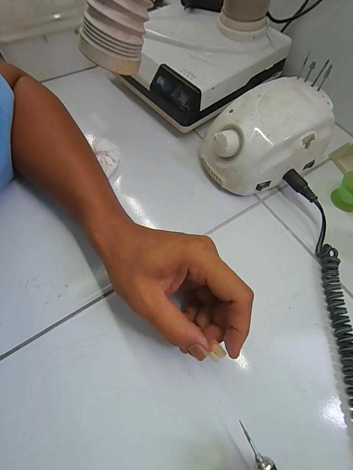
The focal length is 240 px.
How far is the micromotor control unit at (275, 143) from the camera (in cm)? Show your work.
Edges: (204, 168), (332, 103)
Real span ≈ 17.7 cm
Span in pixels = √((332 - 204)² + (168 - 103)²) = 144 px
Depth = focal length × real span / span in pixels = 240 × 17.7 / 144 = 29.5 cm
